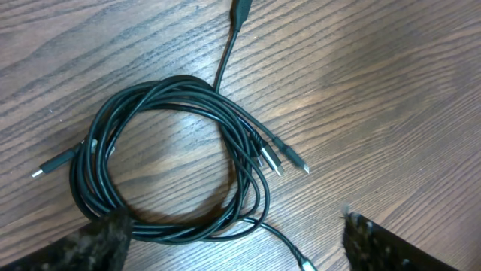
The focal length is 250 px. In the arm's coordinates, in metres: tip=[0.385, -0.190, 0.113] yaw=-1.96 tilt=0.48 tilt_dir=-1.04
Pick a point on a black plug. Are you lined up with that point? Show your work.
Black plug: at (240, 11)
Spot straight below the gripper: (197, 163)
Offset right in the image ≈ 0.034 m
Offset up in the image ≈ 0.128 m
Image right, in the arm's axes = (cos(yaw), sin(yaw)) = (cos(-1.96), sin(-1.96)) = (-0.379, -0.925)
Image up, in the arm's axes = (-sin(yaw), cos(yaw)) = (0.925, -0.379)
Move = offset right × image right + offset up × image up = 0.034 × (-0.379, -0.925) + 0.128 × (0.925, -0.379) = (0.106, -0.080) m
Target = tip + move = (0.385, -0.190) + (0.106, -0.080) = (0.491, -0.270) m
Distance to move = √(0.106² + (-0.080)²) = 0.133 m
Lined up (within 0.02 m)? 0.133 ≥ 0.02, so no
